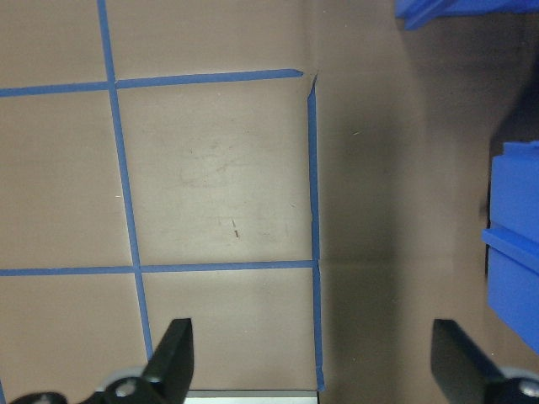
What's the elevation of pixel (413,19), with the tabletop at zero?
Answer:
1.9 cm
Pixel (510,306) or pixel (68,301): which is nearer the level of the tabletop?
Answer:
pixel (68,301)
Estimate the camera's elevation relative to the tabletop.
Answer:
47.7 cm
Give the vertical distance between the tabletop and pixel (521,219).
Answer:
11.4 cm
